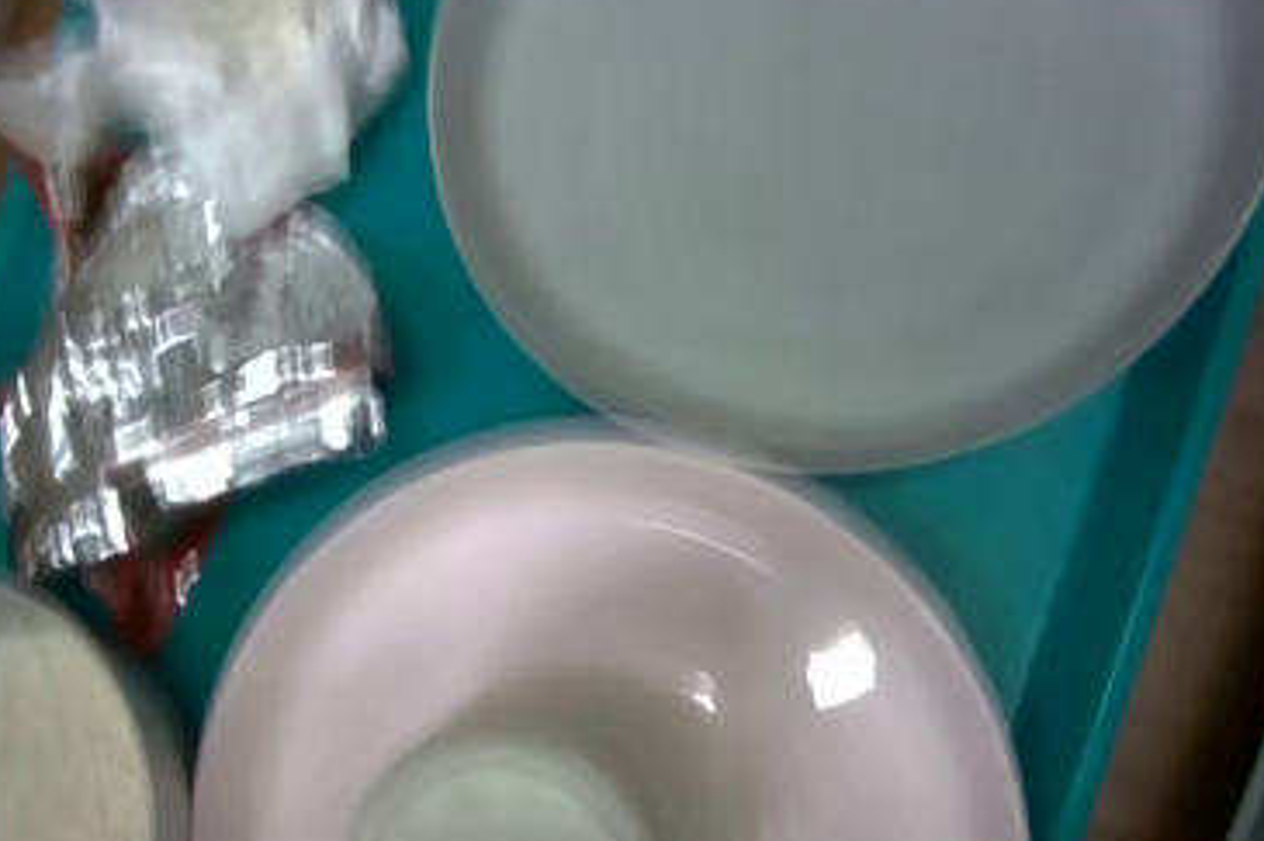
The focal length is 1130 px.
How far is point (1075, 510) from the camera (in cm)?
24.9
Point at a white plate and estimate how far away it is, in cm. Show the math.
Location: (846, 181)
Endpoints: (444, 211), (1248, 211)
Size in pixels = 1248 - 444 = 804 px
True size ≈ 17.4 cm
Distance from the camera = focal length * true size / size in pixels = 1130 * 17.4 / 804 = 24.5 cm
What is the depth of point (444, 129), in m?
0.275
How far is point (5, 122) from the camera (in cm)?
25.5
